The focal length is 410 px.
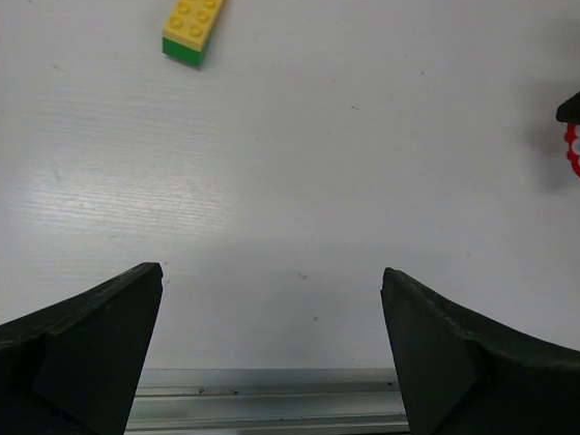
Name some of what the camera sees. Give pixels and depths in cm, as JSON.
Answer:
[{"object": "yellow lego", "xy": [199, 13], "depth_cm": 32.5}]

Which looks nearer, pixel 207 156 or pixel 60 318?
pixel 60 318

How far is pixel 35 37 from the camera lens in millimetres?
330

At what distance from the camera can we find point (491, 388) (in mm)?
70

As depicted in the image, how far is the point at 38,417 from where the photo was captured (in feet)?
0.248

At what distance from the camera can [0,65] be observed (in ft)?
1.063

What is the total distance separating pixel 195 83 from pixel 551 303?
0.404 metres

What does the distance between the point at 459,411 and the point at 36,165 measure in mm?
352

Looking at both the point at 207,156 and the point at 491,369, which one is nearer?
the point at 491,369

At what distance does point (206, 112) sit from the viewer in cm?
35.2

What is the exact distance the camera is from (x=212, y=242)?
0.348m

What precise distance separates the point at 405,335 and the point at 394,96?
1.018ft

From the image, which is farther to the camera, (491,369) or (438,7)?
(438,7)

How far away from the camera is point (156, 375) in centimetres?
33.8

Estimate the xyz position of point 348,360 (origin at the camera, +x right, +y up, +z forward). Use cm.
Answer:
(5.3, -13.1, 36.7)

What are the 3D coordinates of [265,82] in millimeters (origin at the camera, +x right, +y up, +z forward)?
(-22, 119, 363)

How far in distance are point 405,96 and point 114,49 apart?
0.261 meters

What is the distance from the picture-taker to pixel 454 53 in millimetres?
397
